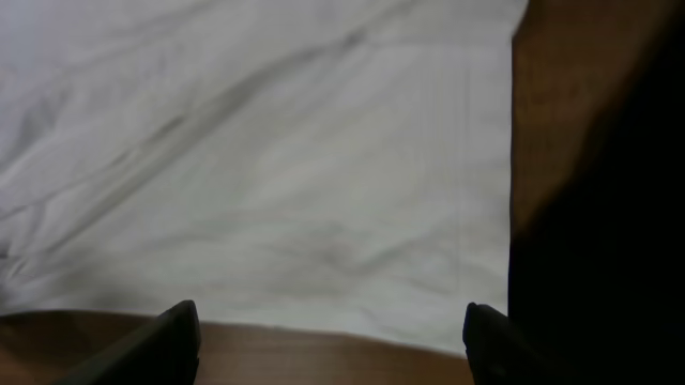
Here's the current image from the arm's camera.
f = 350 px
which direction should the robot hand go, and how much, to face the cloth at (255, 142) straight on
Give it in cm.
Left: 5.3 cm; up: 0.9 cm.

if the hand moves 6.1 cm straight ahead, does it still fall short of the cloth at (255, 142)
Yes.

